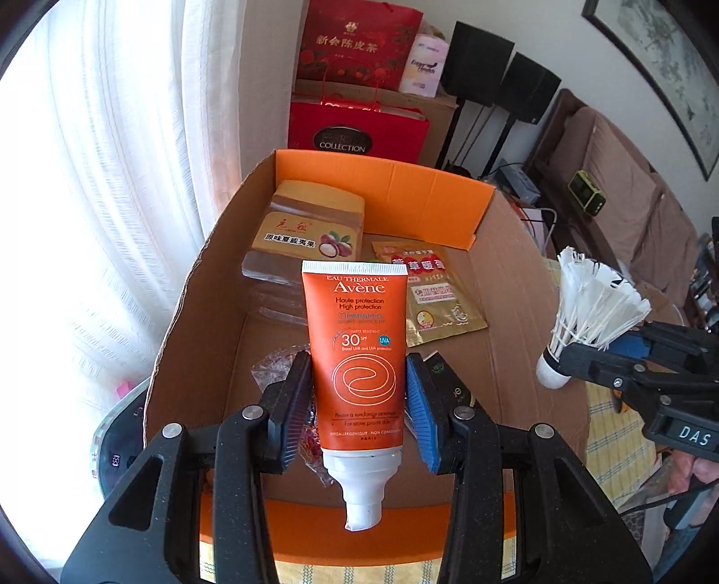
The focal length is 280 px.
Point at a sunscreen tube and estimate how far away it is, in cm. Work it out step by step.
Pixel: (355, 303)
Edge pixels: (315, 395), (404, 397)
Size in the image = sqrt((404 - 315)^2 + (397 - 395)^2) = 89 px
Physical size: about 3.6 cm
Distance = focal length * physical size / size in the image = 280 * 3.6 / 89 = 11.3 cm
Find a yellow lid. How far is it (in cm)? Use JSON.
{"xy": [315, 193], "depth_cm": 24.2}
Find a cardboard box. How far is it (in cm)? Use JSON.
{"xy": [203, 382], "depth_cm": 15.2}
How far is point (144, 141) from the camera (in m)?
0.16
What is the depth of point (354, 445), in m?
0.10
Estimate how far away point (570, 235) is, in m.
0.64
